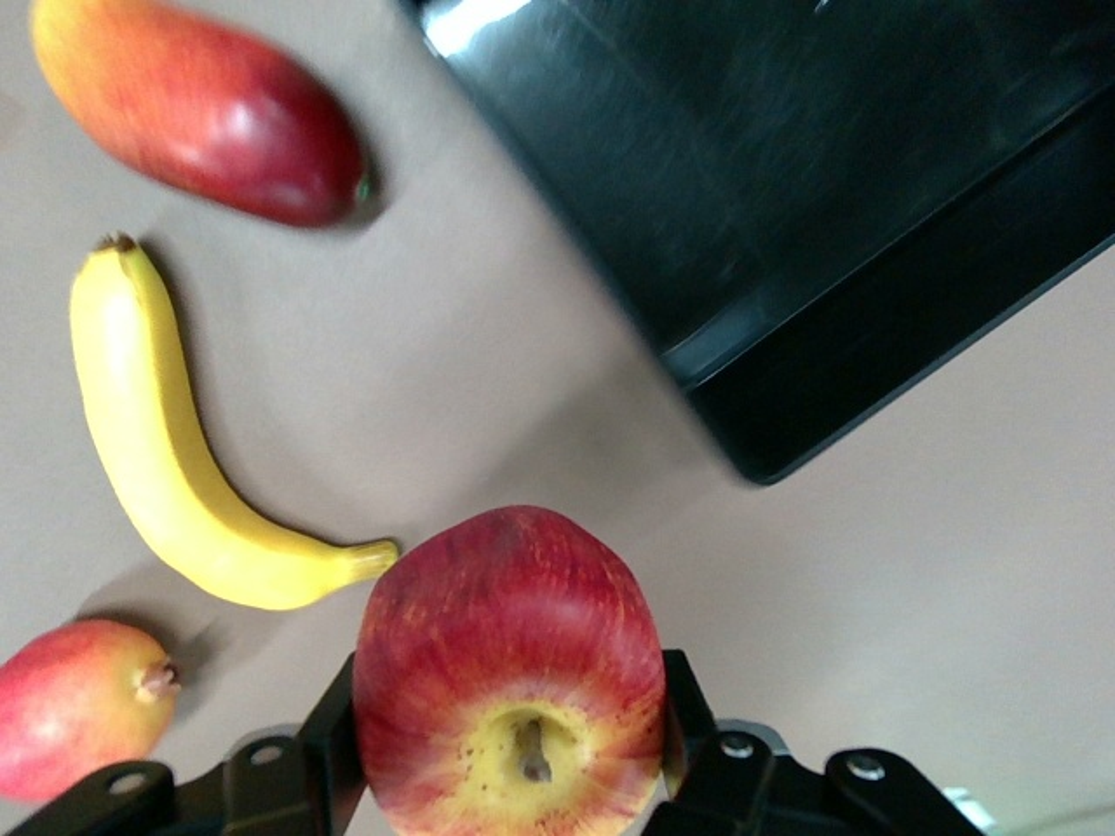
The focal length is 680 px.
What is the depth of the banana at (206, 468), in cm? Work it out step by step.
Physical size: about 16.5 cm
Edge pixels: (70, 309), (317, 598)
Size in the image = sqrt((317 - 70)^2 + (598 - 309)^2) = 380 px
Depth = focal length * physical size / size in the image = 680 * 16.5 / 380 = 29.5 cm
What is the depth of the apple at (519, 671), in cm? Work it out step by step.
Physical size: about 6.1 cm
Edge pixels: (354, 671), (662, 671)
Size in the image = 662 - 354 = 308 px
Depth = focal length * physical size / size in the image = 680 * 6.1 / 308 = 13.5 cm
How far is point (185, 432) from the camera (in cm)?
30.6
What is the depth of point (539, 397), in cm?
33.3
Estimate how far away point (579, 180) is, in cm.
30.4
